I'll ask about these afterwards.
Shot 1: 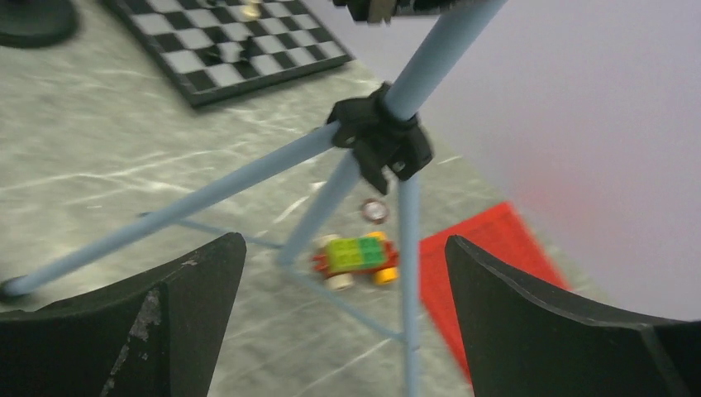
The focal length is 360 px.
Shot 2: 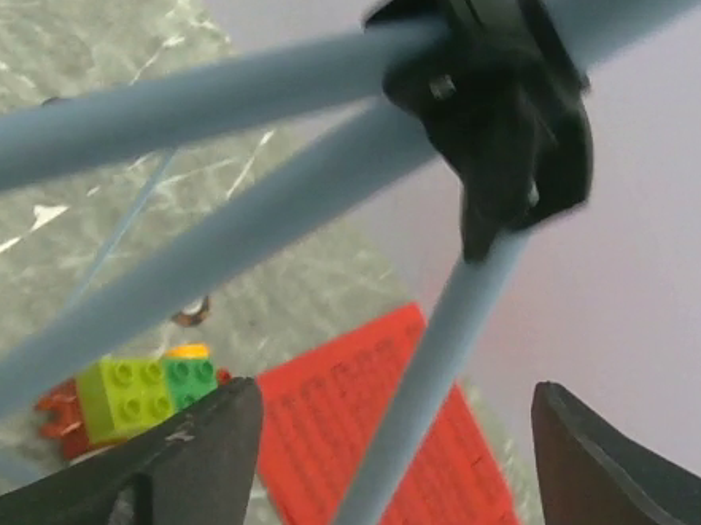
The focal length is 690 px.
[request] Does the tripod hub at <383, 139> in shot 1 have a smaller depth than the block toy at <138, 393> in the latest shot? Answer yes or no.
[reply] Yes.
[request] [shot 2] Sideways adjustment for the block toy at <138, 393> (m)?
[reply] 0.119 left
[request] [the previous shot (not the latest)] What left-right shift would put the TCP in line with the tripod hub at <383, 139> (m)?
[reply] 0.020 right
